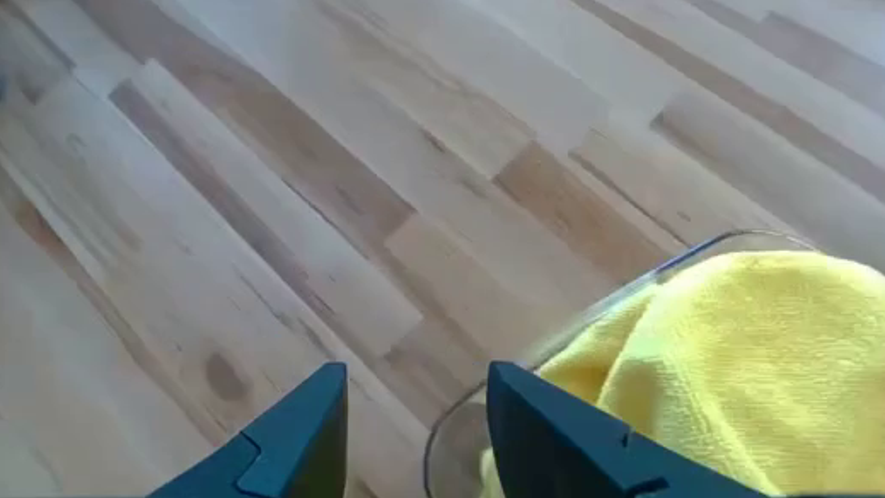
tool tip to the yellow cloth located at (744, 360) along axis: 6 centimeters
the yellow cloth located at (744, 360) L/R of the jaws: right
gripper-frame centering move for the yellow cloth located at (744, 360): right 11 centimeters, then down 3 centimeters
